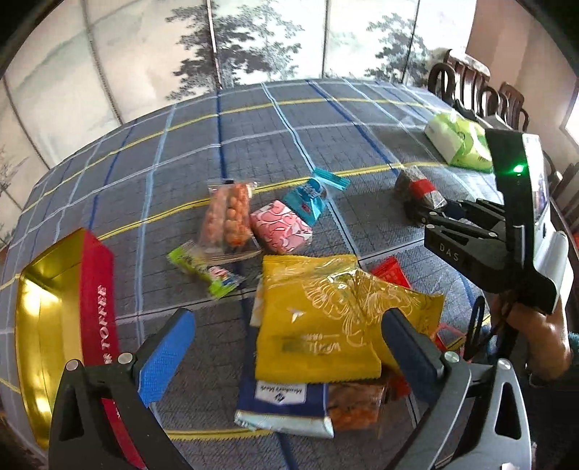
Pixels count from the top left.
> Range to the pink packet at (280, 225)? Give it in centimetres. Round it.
~18 centimetres.
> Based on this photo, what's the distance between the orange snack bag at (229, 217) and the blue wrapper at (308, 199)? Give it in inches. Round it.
~3 inches.
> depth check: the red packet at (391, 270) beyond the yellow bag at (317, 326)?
Yes.
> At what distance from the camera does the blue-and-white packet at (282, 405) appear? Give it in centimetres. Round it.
~10 centimetres.
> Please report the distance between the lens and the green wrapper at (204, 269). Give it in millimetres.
~169 millimetres.
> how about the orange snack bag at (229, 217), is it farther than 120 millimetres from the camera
Yes.
